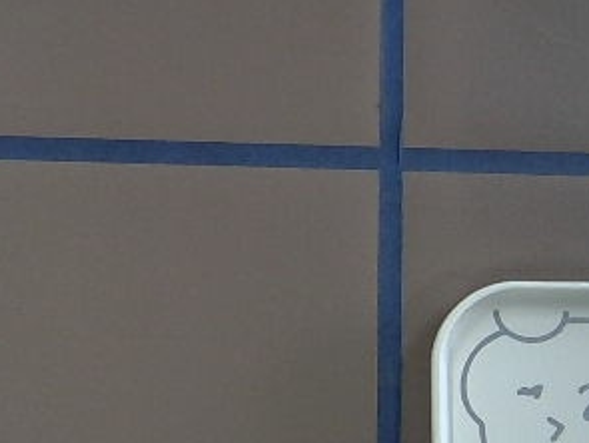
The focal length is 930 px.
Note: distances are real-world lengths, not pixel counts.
The Euclidean distance from the point at (474,394) to the point at (132,298) measures 14.5 cm.
The picture puts the point at (406,118) at a depth of 39.8 cm.
The camera depth at the point at (294,290) is 38.3 cm.
The point at (84,160) sits 37.7 cm from the camera.
